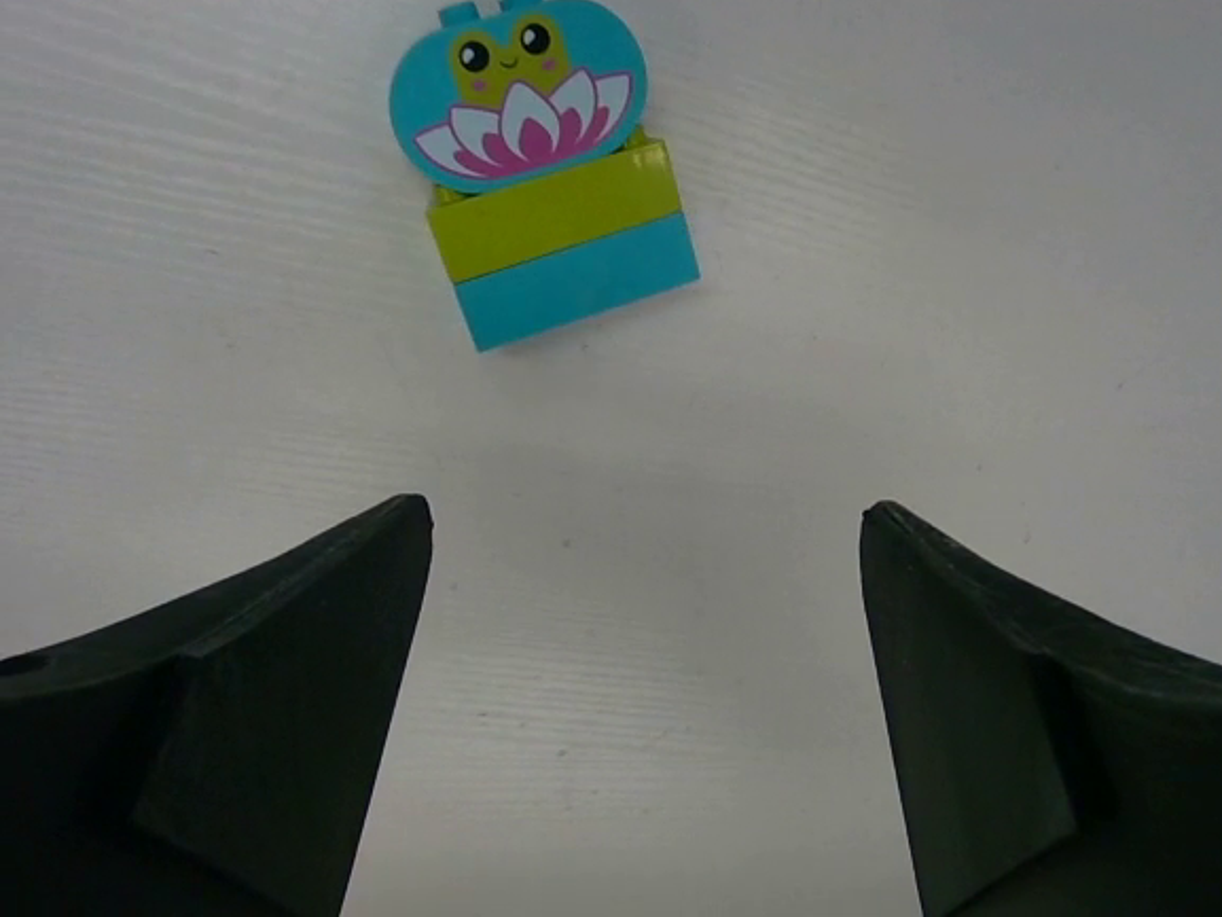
<question>Roughly how long would you say the lego at x=558, y=223 is?
A: 4.5 centimetres B: 7.5 centimetres</question>
<answer>B: 7.5 centimetres</answer>
<question>How wide is the lego at x=558, y=223 from the gripper's point of view?
A: 1.7 centimetres B: 5.3 centimetres C: 1.0 centimetres D: 3.0 centimetres</question>
<answer>B: 5.3 centimetres</answer>
<question>please estimate depth for the lego at x=558, y=223
A: 21.1 centimetres B: 10.6 centimetres</question>
<answer>A: 21.1 centimetres</answer>
